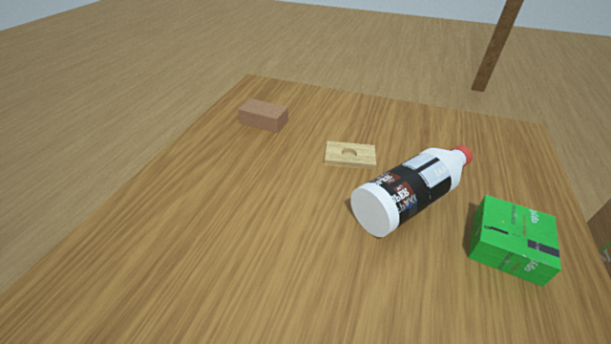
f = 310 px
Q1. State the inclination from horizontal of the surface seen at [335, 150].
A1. 0 deg.

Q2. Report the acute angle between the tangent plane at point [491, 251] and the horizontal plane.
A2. 90 deg.

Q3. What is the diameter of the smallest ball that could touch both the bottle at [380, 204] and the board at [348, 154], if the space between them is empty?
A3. 4cm.

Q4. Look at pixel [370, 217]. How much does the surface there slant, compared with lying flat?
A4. 90 deg.

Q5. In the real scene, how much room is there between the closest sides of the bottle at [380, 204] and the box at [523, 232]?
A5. 3cm.

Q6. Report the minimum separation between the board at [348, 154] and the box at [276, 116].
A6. 9cm.

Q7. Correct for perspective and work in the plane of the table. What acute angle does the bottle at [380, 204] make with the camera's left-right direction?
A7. 36 deg.

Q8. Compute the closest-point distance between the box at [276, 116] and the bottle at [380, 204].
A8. 21cm.

